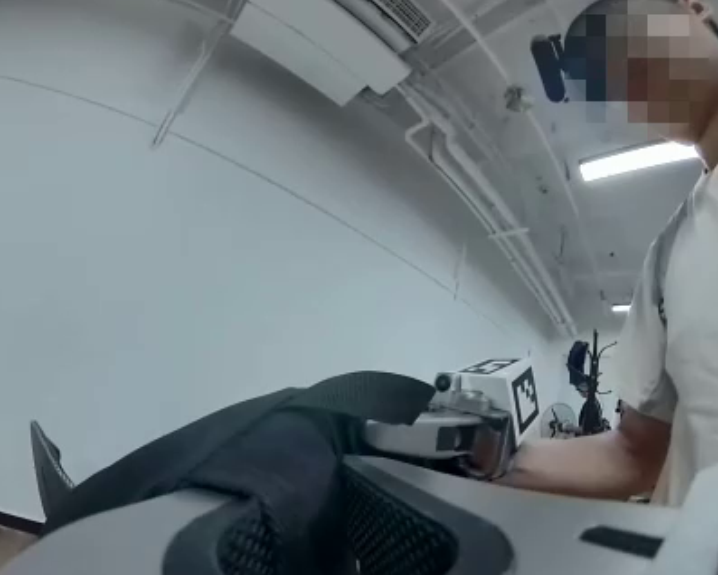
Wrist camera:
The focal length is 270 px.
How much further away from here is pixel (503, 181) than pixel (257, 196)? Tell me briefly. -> Just about 1.2 meters.
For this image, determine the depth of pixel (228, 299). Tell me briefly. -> Its depth is about 1.3 meters.
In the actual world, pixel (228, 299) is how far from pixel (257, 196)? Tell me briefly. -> Somewhere around 0.6 meters.
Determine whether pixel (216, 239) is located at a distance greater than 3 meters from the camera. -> No
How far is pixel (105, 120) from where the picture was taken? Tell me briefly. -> Looks like 0.9 meters.
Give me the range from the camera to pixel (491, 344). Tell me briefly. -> The depth is 3.1 meters.
